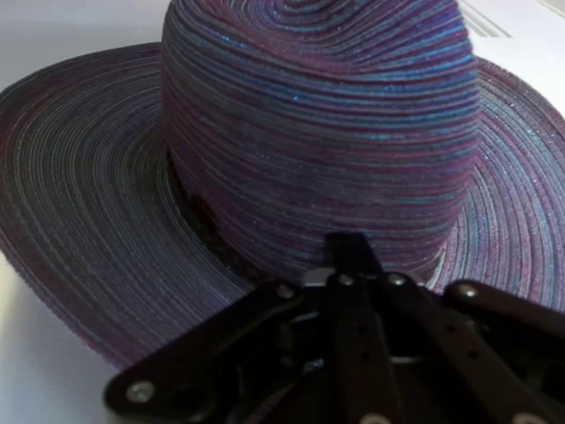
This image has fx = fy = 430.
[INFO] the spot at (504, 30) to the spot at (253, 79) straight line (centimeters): 52.5
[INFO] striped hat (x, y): (306, 165)
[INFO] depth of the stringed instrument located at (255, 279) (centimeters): Not in view
